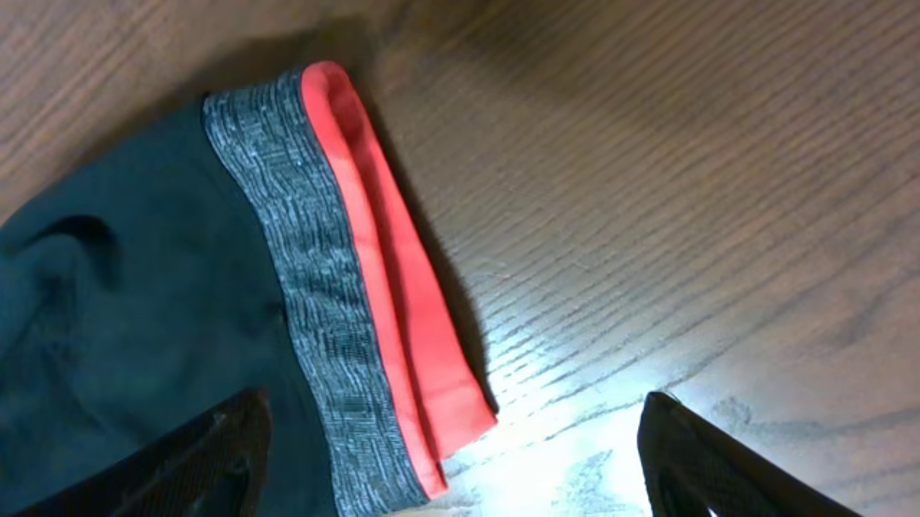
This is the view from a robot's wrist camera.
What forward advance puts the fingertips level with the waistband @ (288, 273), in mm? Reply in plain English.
Roughly 102 millimetres ahead of the tips.
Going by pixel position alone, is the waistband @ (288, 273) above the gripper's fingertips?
Yes.
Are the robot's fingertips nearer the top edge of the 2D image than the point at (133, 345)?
No.
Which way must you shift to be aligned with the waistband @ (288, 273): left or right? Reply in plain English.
For the waistband @ (288, 273), it's left.
